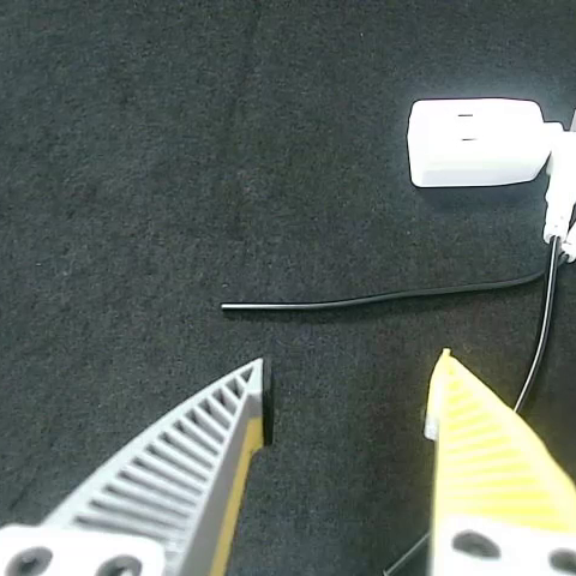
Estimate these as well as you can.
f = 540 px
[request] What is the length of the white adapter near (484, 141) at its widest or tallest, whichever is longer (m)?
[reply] 0.052 meters
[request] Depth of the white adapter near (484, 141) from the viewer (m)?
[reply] 0.200 meters
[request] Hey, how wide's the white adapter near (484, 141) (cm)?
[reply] 3.2 centimeters
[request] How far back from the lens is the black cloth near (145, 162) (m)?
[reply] 0.232 meters
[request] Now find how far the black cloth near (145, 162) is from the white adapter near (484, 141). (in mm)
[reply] 136 millimeters
